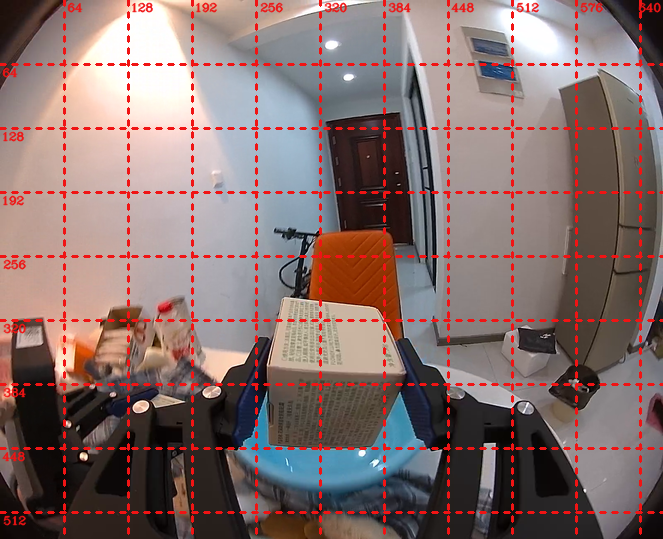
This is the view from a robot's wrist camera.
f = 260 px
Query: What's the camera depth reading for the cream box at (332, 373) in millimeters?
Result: 91
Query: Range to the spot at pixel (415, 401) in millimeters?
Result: 82
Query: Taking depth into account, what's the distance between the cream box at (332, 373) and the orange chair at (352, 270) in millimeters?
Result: 1005
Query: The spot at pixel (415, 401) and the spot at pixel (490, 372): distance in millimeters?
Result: 1603
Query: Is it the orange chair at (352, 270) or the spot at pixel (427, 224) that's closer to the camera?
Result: orange chair at (352, 270)
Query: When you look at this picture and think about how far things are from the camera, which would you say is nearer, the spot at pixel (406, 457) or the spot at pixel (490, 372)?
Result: spot at pixel (406, 457)
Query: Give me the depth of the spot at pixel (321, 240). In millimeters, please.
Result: 1112
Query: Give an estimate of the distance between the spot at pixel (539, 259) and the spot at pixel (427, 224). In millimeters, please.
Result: 1688
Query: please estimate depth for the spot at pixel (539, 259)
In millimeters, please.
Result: 1240
